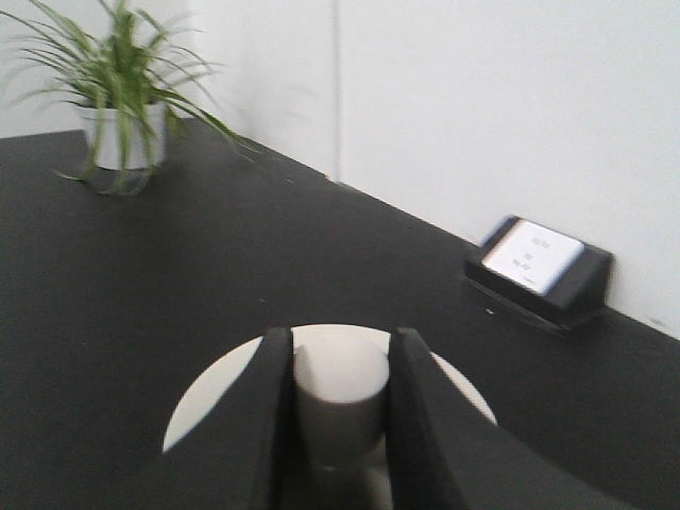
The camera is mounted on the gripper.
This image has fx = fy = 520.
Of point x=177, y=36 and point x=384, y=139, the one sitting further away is point x=177, y=36.
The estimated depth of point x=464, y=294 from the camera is 647 millimeters.
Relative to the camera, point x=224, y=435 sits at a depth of 81 millimeters.
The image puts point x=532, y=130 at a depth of 657 millimeters.
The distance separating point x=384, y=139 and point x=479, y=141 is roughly 216 millimeters.
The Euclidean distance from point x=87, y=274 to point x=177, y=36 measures 958 millimeters.
